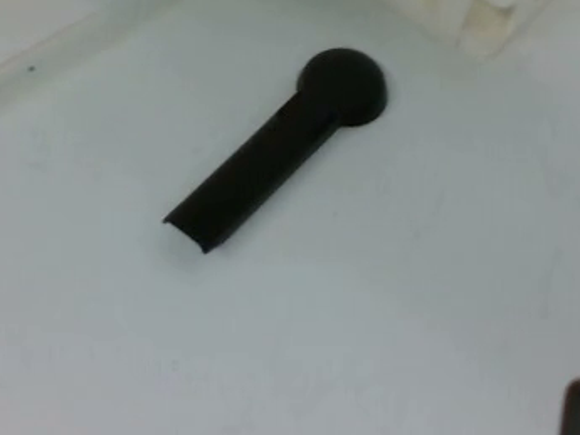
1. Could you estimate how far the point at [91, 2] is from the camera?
48.5 cm.
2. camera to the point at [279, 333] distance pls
41.3 cm.
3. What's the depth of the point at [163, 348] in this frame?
40.4 cm.
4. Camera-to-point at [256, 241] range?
43.1 cm.
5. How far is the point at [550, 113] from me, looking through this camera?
48.5 cm.
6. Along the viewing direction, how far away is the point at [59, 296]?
40.9 cm.
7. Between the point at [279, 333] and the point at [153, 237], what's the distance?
6.7 cm.
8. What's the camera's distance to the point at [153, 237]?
42.7 cm.
